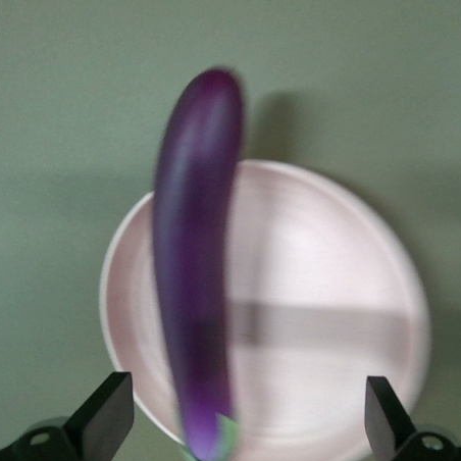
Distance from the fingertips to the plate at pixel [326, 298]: 0.09 metres.
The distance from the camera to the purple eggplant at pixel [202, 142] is 0.18 metres.
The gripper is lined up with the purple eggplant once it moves 0.02 metres left and 0.11 metres up.
